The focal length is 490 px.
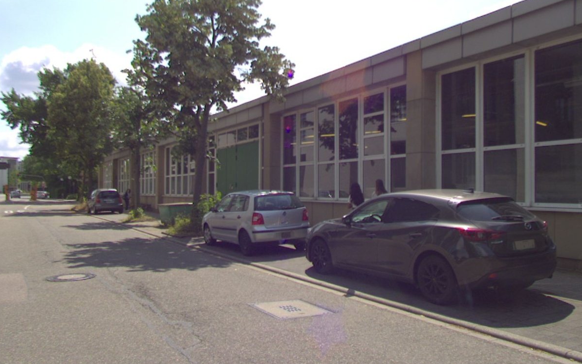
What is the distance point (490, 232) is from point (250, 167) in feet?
49.0

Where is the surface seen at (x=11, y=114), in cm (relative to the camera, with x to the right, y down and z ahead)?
(-3345, -787, 5771)

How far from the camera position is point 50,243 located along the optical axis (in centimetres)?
1379

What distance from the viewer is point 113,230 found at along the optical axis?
1892 centimetres

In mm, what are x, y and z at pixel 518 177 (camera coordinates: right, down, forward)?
(5072, -98, 11014)

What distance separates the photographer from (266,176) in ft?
59.6

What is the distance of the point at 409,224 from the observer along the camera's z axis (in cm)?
675

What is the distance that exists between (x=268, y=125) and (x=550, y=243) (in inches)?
502

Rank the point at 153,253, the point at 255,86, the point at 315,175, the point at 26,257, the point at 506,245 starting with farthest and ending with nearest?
the point at 315,175, the point at 255,86, the point at 153,253, the point at 26,257, the point at 506,245

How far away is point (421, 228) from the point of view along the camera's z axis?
22.0 ft

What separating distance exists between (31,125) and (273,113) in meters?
61.7

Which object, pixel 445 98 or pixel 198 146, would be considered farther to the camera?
pixel 198 146

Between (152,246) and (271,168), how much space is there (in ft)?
19.7

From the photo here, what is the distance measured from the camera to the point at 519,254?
600cm

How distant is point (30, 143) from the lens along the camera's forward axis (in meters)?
61.4

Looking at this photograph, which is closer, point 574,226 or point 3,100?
point 574,226

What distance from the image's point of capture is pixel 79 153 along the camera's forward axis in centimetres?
3516

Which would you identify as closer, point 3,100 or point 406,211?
point 406,211

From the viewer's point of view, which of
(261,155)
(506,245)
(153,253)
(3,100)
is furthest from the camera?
(3,100)

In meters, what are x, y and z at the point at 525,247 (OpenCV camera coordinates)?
(2.91, 0.79, 6.12)

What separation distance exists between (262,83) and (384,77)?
12.7ft

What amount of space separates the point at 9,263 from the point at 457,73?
443 inches

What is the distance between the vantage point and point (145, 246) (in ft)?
44.1
